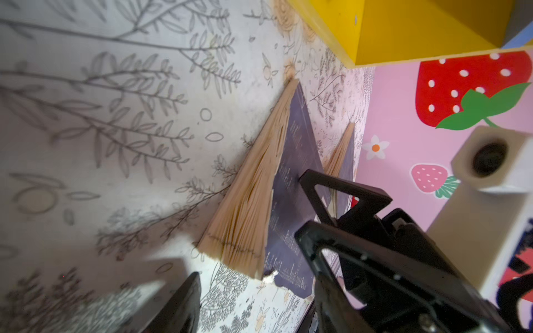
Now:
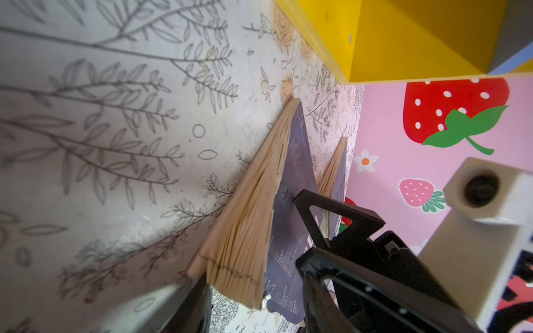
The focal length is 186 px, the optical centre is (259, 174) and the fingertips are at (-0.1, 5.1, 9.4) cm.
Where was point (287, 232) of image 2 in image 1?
[293, 212]
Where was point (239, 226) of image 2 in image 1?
[242, 205]
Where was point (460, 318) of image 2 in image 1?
[459, 285]
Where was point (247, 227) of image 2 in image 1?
[248, 206]
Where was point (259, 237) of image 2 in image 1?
[259, 215]
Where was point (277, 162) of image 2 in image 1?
[276, 144]
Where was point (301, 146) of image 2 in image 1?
[303, 128]
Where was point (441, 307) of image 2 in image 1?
[440, 275]
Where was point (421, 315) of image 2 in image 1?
[415, 282]
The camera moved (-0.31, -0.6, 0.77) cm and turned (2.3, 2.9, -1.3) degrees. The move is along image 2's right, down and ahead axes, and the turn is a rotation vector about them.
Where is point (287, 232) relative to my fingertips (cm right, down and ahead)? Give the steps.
Same point in image 1: (293, 212)
Lens distortion: small, but non-square pixels can throw off triangulation
Estimated depth ~ 16.1 cm
Right of the camera ~ 2.5 cm
Down from the camera ~ 4.7 cm
Offset = (right, down, depth) - fingertips = (2.5, 4.7, 16.1) - (-0.1, 5.1, 9.4) = (2.6, -0.4, 6.7) cm
Between the fingers? no
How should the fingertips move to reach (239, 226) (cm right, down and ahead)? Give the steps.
Same point in image 1: (242, 205)
Lens distortion: small, but non-square pixels can throw off triangulation
Estimated depth ~ 9.7 cm
Right of the camera ~ -1.0 cm
Down from the camera ~ 2.5 cm
Offset = (right, down, depth) - fingertips = (-1.0, 2.5, 9.7) - (-0.1, 5.1, 9.4) = (-0.9, -2.6, 0.3) cm
Between the fingers? no
